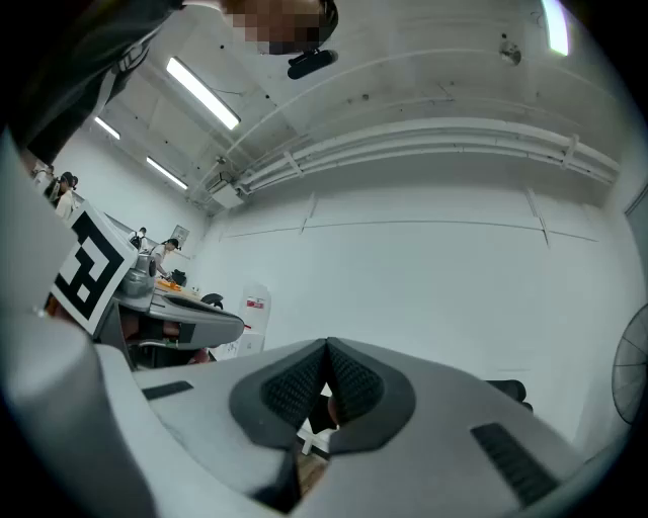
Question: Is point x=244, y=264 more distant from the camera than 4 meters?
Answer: nope

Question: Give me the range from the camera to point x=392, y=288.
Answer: From the lens, point x=392, y=288 is about 1.12 meters away.

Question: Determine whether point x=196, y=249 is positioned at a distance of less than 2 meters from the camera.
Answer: nope

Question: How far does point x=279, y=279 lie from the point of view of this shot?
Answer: The depth of point x=279, y=279 is 1.75 meters.

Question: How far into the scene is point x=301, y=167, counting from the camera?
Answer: Point x=301, y=167 has a depth from the camera of 1.76 meters.

